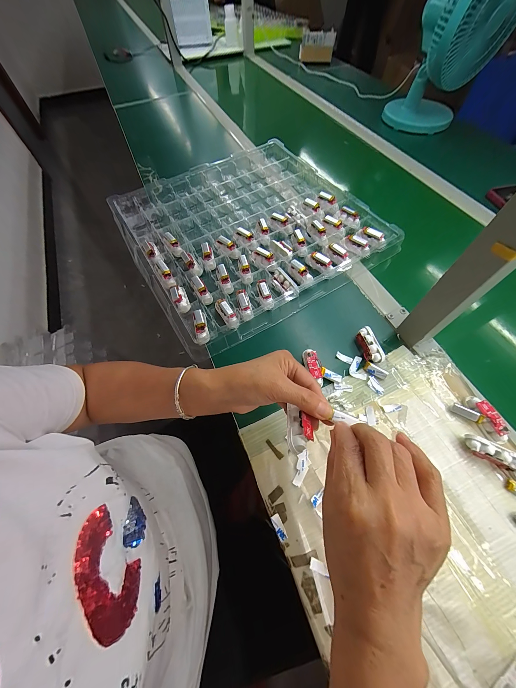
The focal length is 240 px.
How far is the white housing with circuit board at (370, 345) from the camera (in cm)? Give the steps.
Edge pixels: (360, 329), (379, 363)
Real size ≈ 6.2 cm
Size in the image = √((379 − 360)² + (363 − 329)²) = 39 px
Distance = focal length × real size / size in the image = 240 × 6.2 / 39 = 38.2 cm
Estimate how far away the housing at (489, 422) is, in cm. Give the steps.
Edge pixels: (470, 396), (507, 442)
Real size ≈ 7.8 cm
Size in the image = √((507 − 470)² + (442 − 396)²) = 59 px
Distance = focal length × real size / size in the image = 240 × 7.8 / 59 = 31.7 cm
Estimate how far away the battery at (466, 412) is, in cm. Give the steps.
Edge pixels: (449, 405), (483, 421)
Real size ≈ 5.1 cm
Size in the image = √((483 − 449)² + (421 − 405)²) = 38 px
Distance = focal length × real size / size in the image = 240 × 5.1 / 38 = 32.2 cm
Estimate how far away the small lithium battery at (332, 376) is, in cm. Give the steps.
Edge pixels: (321, 371), (342, 381)
Real size ≈ 3.4 cm
Size in the image = √((342 − 321)² + (381 − 371)²) = 23 px
Distance = focal length × real size / size in the image = 240 × 3.4 / 23 = 35.5 cm
